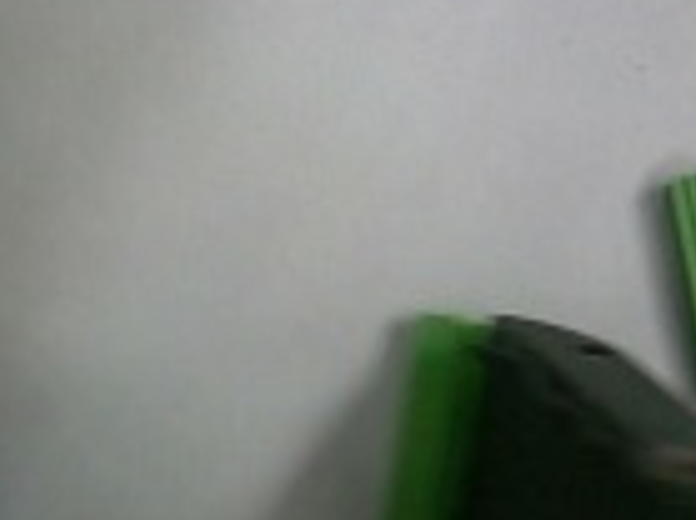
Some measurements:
**How far does the camera sit from the sheet near (132, 42) (centimeters)? Round it. Say it as you would aloud.**
eleven centimetres

**From the camera, how far is the spot at (337, 132) (centimeters)? Round it. Say it as you would aloud.**
eleven centimetres

**Now find how far the spot at (438, 377) is from the sheet near (132, 42). (Unit: centimeters) Round it. Say it as you would aloud.**
four centimetres

**Tell me how far into the scene the spot at (683, 2) sits, measured from the camera. (Unit: centimeters) Round it. Say it as you would aloud.**
twelve centimetres

**How far away does the spot at (488, 172) sit from the point where this was shot (centimeters)? Round it. Say it as you would aloud.**
twelve centimetres

